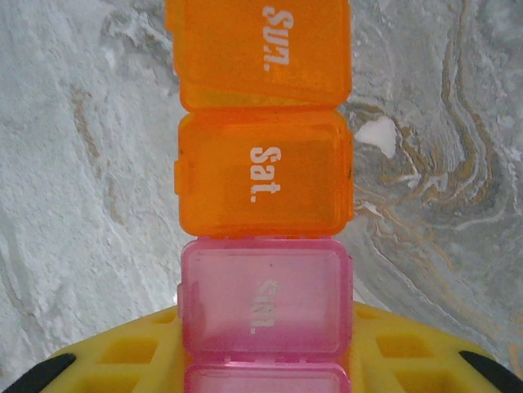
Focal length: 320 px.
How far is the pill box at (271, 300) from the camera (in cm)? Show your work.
Real size ≈ 3.9 cm
Edges: (178, 300), (350, 300)
Size in pixels = 350 − 178 = 172 px
Depth = focal length × real size / size in pixels = 320 × 3.9 / 172 = 7.3 cm
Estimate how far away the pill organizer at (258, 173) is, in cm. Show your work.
Real size ≈ 4.0 cm
Edges: (175, 173), (351, 173)
Size in pixels = 351 − 175 = 176 px
Depth = focal length × real size / size in pixels = 320 × 4.0 / 176 = 7.3 cm
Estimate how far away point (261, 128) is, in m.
0.072
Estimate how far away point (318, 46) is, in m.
0.070
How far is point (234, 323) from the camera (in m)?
0.071
